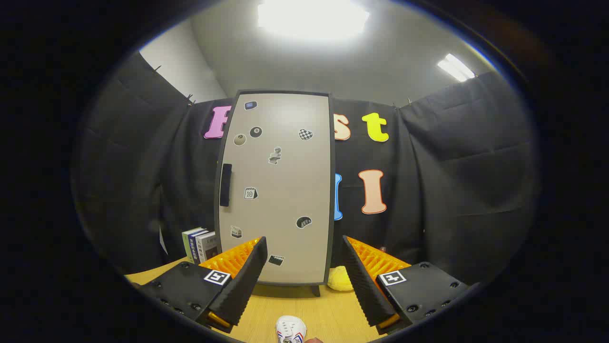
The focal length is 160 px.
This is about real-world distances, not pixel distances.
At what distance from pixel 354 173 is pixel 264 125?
710mm

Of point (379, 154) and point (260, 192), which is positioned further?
point (379, 154)

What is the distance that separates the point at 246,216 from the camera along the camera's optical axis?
0.44 metres

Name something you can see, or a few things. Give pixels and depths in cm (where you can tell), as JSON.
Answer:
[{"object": "smaller strip light", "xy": [456, 66]}, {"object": "white shoe", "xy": [290, 329]}, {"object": "shoe cabinet", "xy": [279, 190], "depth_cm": 46.4}, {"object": "pale grey ceiling", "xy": [381, 62]}, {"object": "light wooden table", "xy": [328, 312]}]

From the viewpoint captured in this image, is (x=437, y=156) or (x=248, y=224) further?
(x=437, y=156)

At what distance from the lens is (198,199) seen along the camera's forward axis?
0.86 metres

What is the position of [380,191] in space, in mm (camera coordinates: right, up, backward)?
(484, -108, -968)

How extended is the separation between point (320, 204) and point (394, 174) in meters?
0.75

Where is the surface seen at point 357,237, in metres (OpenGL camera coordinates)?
(0.316, -0.444, -0.920)

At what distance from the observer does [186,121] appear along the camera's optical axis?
961 mm

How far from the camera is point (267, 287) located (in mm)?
472

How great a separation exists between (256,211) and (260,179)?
11.3 centimetres

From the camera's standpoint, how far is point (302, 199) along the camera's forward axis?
1.528 ft

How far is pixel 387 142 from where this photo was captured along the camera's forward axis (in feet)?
3.36

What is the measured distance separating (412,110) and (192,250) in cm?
162.3

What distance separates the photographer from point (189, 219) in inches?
31.87

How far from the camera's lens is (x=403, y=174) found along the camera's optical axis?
891mm

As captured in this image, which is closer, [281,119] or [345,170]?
[281,119]
